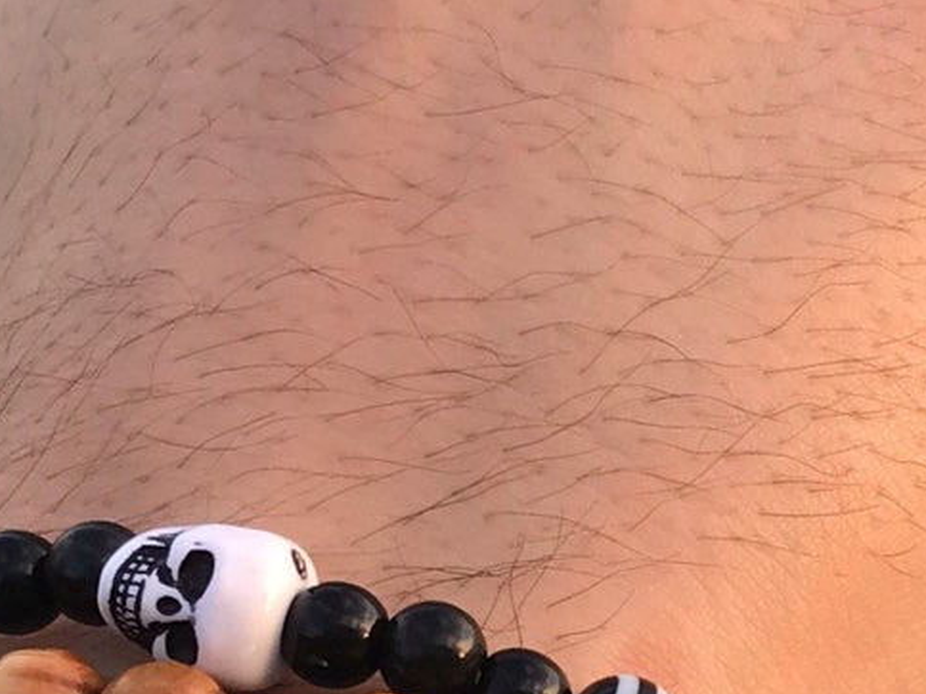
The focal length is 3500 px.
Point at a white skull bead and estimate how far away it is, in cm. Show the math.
Location: (205, 597)
Opposite edges: (98, 584), (291, 605)
Size in pixels = sqrt((291 - 98)^2 + (605 - 584)^2) = 194 px
True size ≈ 1.0 cm
Distance from the camera = focal length * true size / size in pixels = 3500 * 1.0 / 194 = 18.0 cm
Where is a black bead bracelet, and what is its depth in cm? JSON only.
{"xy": [406, 656], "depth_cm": 18.6}
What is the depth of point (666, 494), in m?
0.20
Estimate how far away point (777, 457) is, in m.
0.21
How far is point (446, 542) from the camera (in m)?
0.20
